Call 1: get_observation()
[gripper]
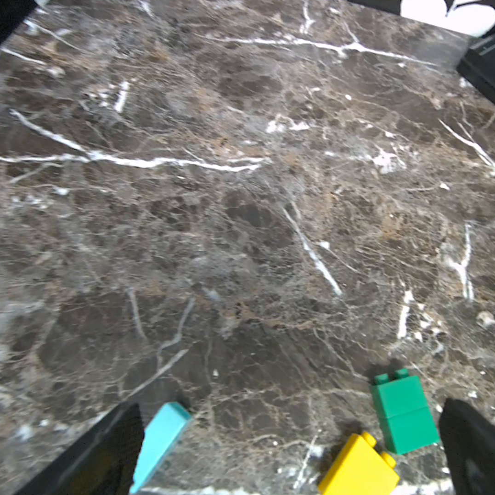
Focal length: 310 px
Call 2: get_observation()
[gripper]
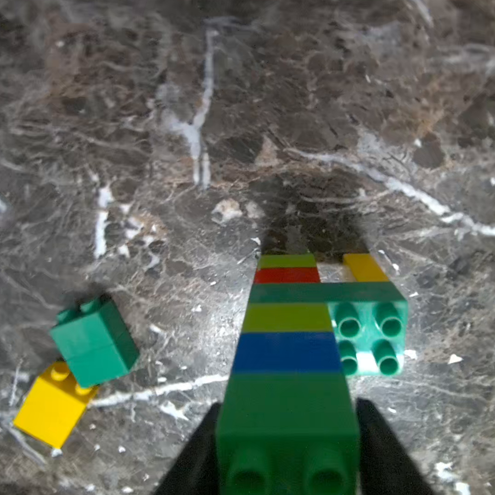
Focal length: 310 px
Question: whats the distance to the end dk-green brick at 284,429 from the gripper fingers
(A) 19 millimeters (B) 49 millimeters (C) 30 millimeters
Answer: C

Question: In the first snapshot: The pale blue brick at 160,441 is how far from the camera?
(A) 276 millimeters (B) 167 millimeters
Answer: B

